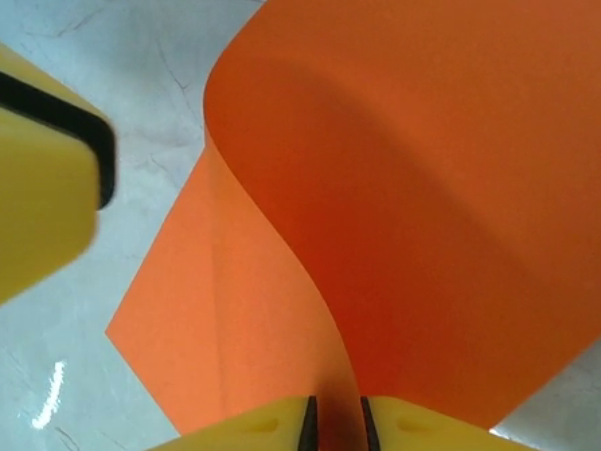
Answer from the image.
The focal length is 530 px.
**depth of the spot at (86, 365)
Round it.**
roughly 7 inches

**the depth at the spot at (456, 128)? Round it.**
roughly 4 inches

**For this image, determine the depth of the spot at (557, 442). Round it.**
roughly 4 inches

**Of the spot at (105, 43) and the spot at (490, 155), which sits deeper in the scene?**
the spot at (105, 43)

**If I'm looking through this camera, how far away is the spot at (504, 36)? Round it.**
roughly 4 inches

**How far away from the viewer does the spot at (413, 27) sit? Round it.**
roughly 4 inches

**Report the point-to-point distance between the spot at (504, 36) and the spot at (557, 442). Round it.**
roughly 3 inches

